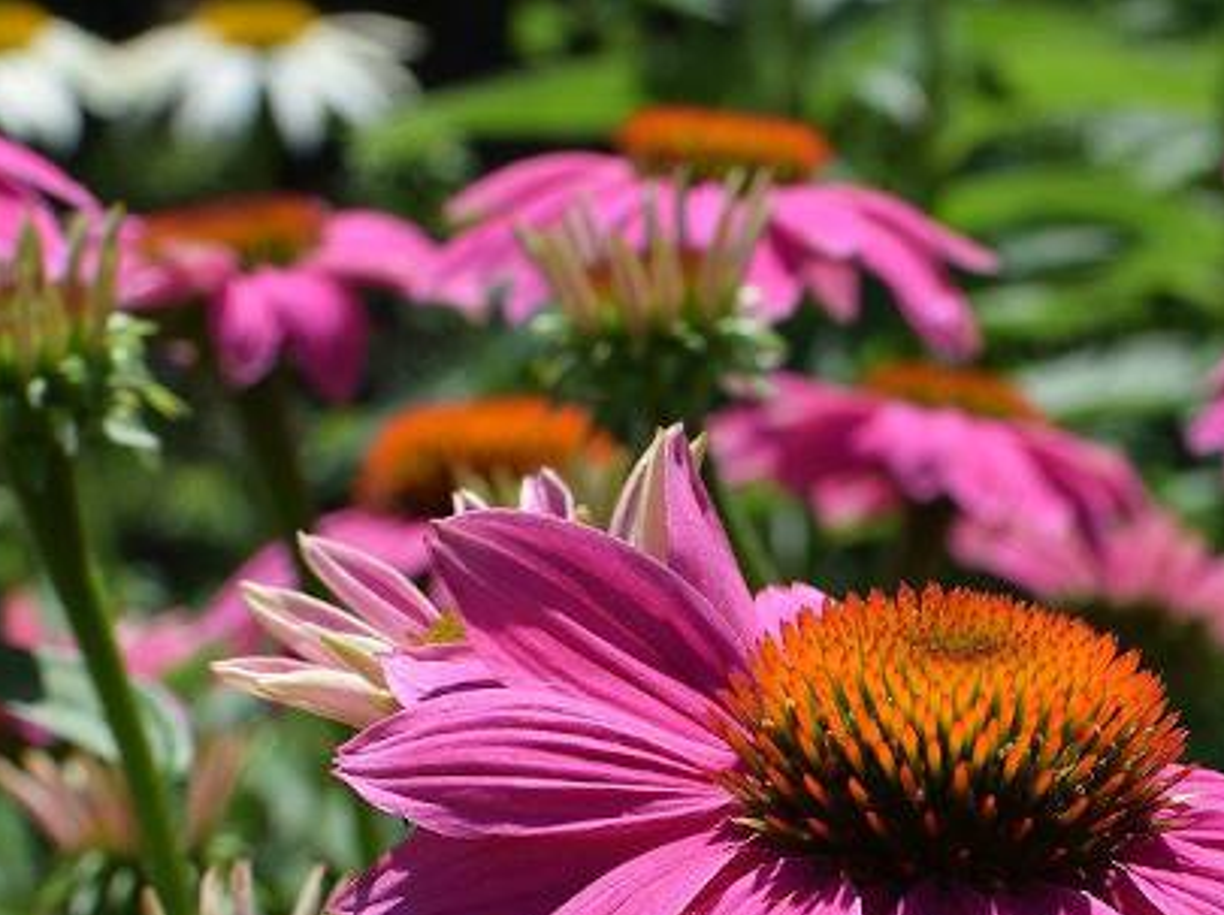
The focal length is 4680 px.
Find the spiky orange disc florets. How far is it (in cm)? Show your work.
Pixel: (953, 744)
Opposite edges: (723, 726), (1177, 756)
Span in the image = √((1177 - 723)² + (756 - 726)²) = 455 px
Actual span ≈ 3.8 cm
Distance = focal length × actual span / span in the image = 4680 × 3.8 / 455 = 39.1 cm
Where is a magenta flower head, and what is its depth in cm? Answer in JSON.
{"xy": [874, 904], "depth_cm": 38.3}
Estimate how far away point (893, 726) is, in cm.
38.2
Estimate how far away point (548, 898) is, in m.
0.382
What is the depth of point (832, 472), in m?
0.659
